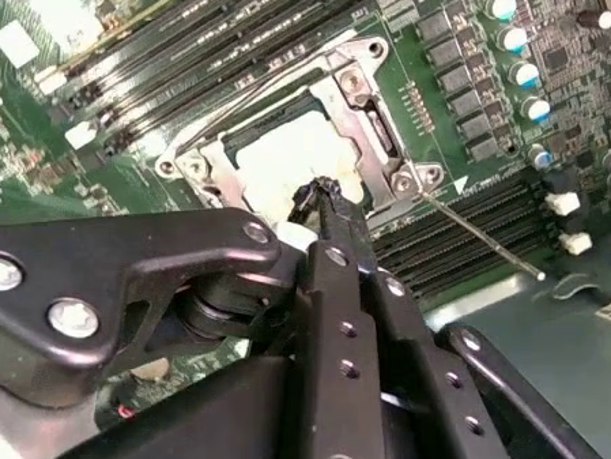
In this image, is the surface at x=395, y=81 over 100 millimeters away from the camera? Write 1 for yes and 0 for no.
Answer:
1
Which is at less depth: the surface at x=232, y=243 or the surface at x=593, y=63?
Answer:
The surface at x=232, y=243 sits closer.
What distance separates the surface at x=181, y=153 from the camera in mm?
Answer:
Roughly 217 millimeters from the viewpoint.
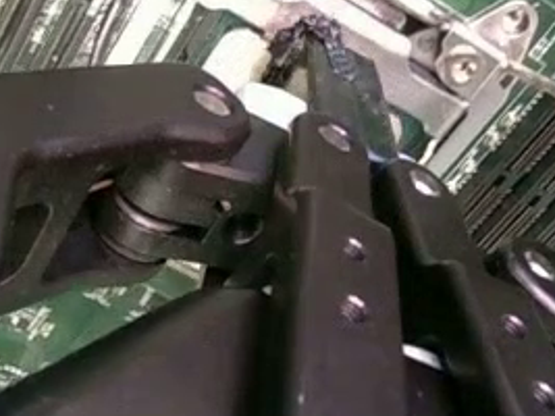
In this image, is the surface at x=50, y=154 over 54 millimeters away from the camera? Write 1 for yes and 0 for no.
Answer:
1
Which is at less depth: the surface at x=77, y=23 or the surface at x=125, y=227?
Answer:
The surface at x=125, y=227 sits closer.
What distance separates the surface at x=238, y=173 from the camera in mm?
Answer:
Roughly 114 millimeters from the viewpoint.
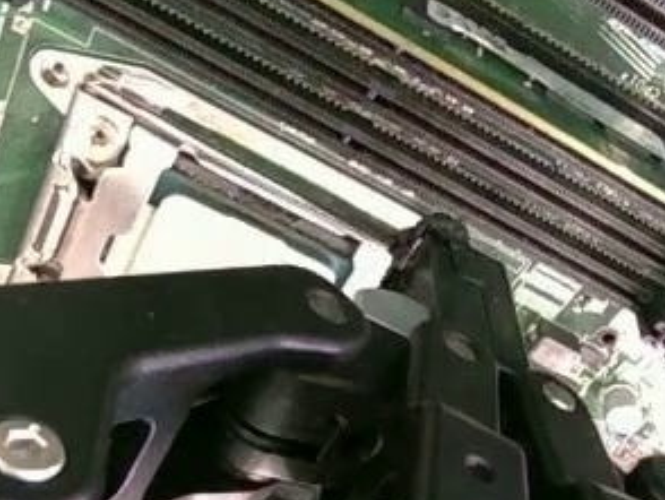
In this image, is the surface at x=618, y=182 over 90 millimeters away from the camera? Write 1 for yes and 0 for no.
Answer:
1
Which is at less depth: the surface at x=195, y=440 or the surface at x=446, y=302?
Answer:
The surface at x=195, y=440 sits closer.
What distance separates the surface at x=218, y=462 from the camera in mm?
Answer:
Roughly 110 millimeters from the viewpoint.
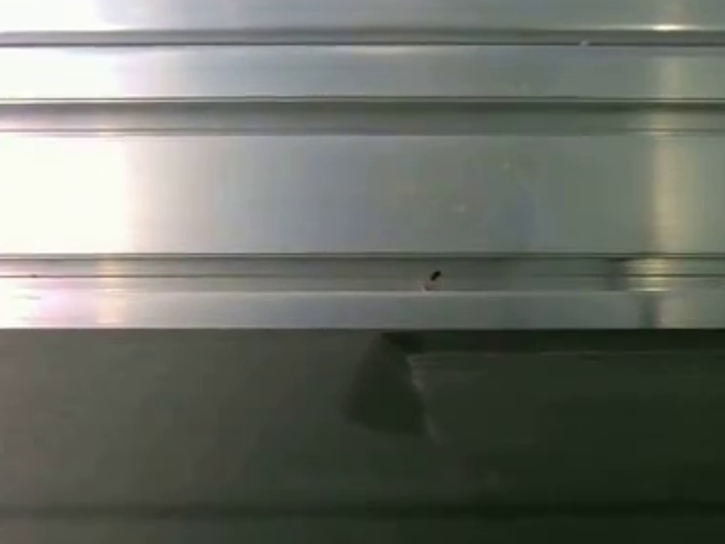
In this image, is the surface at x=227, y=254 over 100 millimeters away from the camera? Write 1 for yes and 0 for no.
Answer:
1
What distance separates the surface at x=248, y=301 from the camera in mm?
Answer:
Roughly 212 millimeters from the viewpoint.
